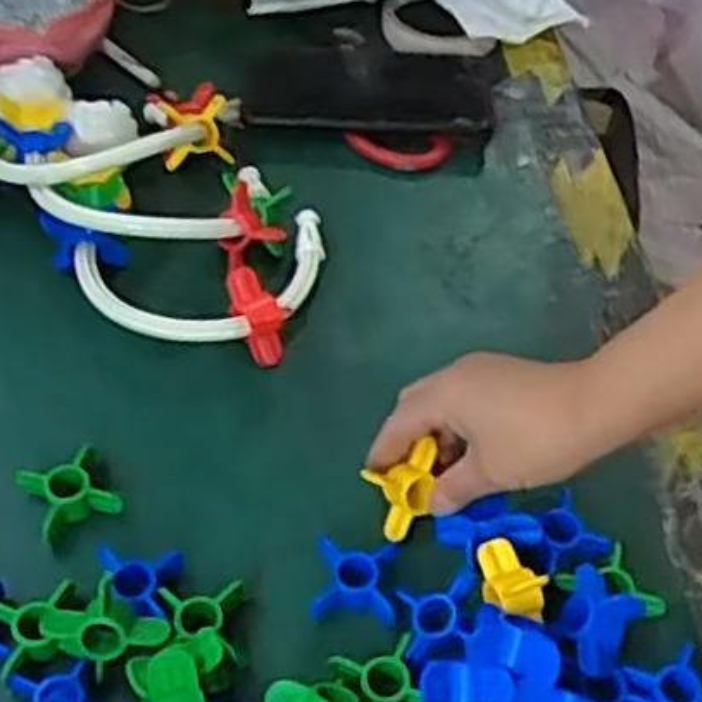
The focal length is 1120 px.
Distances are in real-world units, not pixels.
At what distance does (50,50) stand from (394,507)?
352mm

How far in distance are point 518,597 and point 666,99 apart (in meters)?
0.906

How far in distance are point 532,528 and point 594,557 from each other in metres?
0.035

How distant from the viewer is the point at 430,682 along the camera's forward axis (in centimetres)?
48.5

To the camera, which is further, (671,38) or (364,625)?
(671,38)

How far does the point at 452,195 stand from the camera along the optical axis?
716 mm

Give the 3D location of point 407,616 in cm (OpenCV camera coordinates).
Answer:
(2.7, 12.7, 53.1)

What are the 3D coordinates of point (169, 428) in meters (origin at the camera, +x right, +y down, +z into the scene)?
(-0.097, 0.042, 0.604)

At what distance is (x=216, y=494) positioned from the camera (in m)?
0.589

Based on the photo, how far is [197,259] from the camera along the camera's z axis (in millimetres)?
649

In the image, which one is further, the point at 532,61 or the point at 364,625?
the point at 532,61

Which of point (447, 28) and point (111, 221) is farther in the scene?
point (447, 28)

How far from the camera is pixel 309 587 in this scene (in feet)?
1.803

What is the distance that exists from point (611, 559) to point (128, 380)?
270 millimetres

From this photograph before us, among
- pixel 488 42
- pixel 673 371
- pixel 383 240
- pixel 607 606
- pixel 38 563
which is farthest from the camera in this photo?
pixel 488 42

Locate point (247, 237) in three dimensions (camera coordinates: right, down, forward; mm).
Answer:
(-58, -64, 639)

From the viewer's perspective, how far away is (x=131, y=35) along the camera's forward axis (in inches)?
29.75

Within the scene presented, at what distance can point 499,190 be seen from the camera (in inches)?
28.34

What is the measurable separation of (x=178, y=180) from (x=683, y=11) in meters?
0.847

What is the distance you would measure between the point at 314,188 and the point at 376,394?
0.143 metres

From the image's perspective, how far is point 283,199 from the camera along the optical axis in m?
0.658

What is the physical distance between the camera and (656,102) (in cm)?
124.2

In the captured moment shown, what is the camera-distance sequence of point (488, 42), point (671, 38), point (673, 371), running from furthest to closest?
point (671, 38), point (488, 42), point (673, 371)
